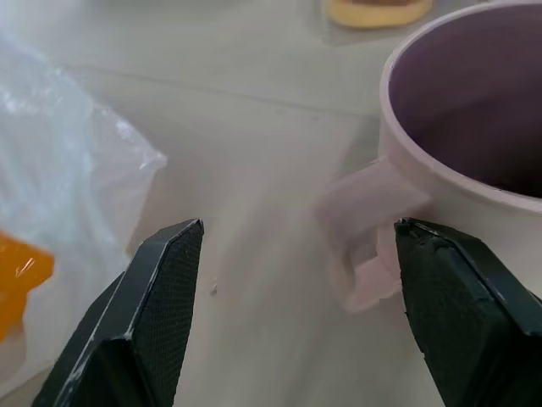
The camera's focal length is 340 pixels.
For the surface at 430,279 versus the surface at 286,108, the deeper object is the surface at 286,108.
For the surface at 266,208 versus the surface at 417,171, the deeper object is the surface at 266,208.
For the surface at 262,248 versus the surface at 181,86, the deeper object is the surface at 181,86.
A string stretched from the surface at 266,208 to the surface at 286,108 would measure 8.5cm.
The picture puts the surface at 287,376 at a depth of 13.5cm.
